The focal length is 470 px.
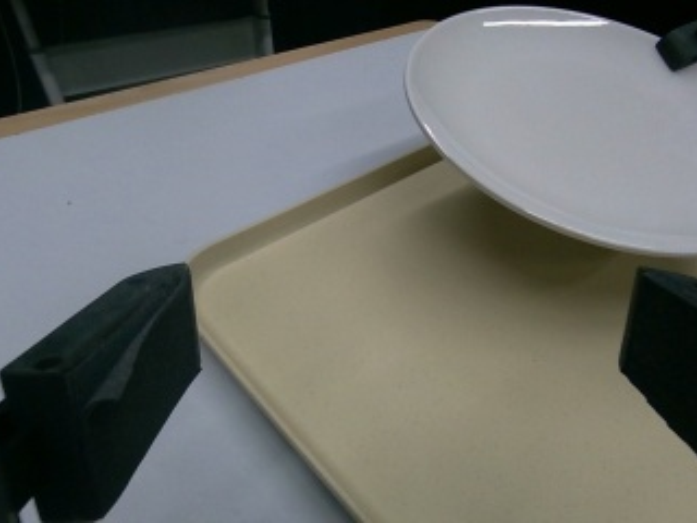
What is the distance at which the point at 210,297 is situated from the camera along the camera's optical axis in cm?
23.7

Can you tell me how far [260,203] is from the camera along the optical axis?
0.304 m

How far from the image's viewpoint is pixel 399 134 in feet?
1.246

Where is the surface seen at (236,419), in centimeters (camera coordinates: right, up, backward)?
(-4.5, -6.3, -18.9)

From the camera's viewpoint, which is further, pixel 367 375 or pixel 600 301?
pixel 600 301

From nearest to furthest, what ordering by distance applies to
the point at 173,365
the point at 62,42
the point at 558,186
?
the point at 173,365 → the point at 558,186 → the point at 62,42

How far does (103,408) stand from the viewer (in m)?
0.064

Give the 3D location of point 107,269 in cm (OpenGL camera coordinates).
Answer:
(-12.9, -0.4, -25.6)

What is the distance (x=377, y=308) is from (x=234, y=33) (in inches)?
66.19

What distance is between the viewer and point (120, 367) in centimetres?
6.8

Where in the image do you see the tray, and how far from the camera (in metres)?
[467,358], 0.210 metres

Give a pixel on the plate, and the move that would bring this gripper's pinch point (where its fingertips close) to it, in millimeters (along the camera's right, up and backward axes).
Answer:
[600,118], offset (130, 89, -151)

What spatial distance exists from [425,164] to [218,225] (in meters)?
0.148

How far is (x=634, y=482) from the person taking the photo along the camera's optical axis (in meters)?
0.168

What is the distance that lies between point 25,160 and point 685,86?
1.443ft

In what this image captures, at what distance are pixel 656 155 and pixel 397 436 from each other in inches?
8.08

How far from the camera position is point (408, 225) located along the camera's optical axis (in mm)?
283

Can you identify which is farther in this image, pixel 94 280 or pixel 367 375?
pixel 94 280

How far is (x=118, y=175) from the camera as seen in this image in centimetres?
32.9
